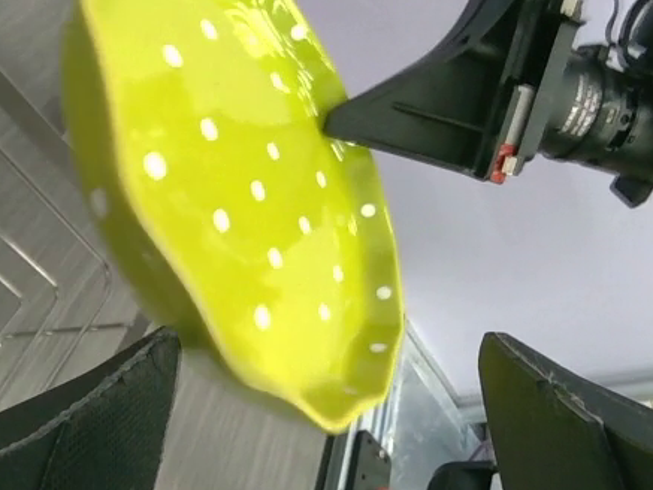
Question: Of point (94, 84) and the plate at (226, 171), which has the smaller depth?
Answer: point (94, 84)

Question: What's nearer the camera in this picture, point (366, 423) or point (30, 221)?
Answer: point (30, 221)

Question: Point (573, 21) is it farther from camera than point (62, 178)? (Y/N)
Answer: N.

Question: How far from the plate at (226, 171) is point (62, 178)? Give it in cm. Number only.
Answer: 22.2

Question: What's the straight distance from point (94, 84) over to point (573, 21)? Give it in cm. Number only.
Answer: 23.1

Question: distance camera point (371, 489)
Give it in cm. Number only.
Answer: 58.3

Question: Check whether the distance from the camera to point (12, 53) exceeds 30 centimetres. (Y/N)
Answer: Y.

